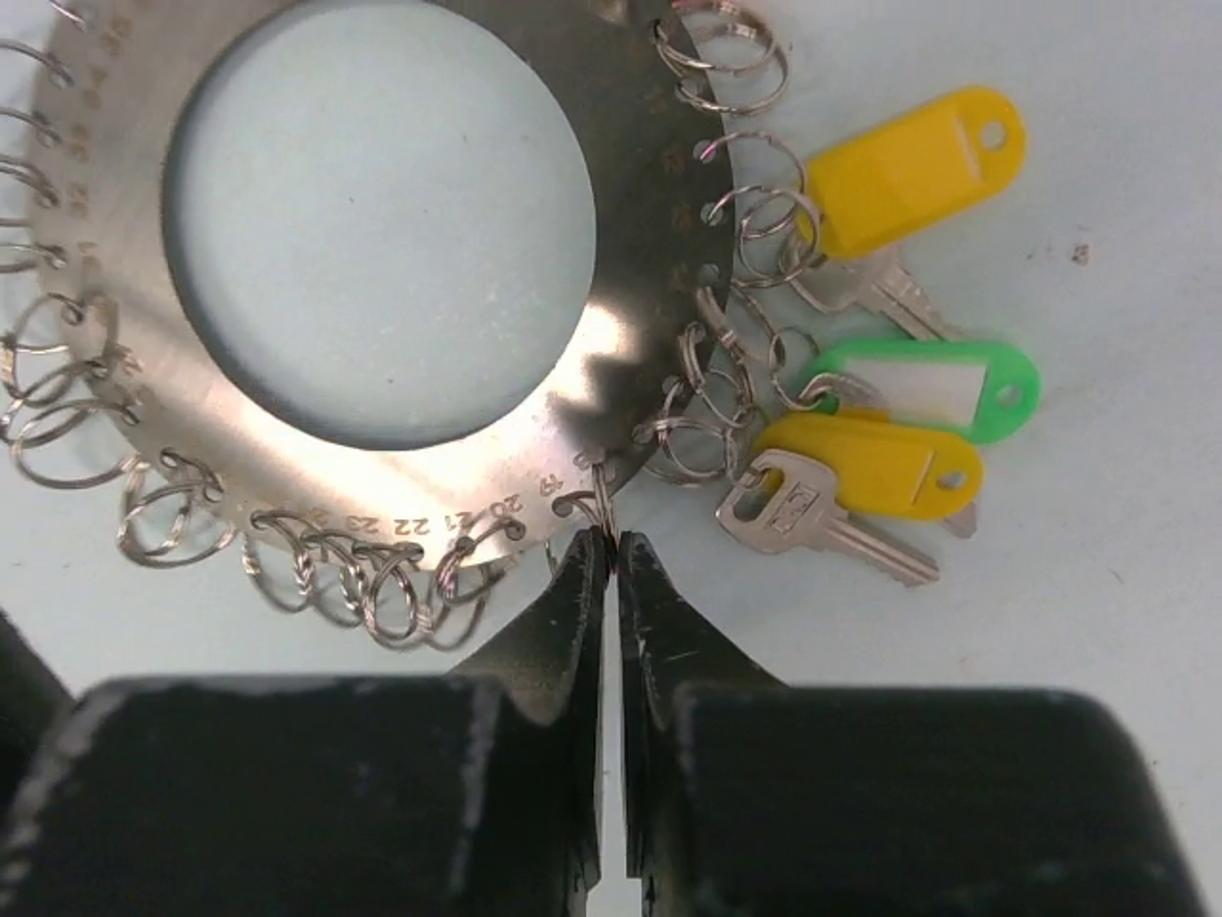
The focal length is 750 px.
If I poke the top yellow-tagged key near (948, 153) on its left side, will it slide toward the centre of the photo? no
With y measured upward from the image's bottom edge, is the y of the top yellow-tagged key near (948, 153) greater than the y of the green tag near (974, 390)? yes
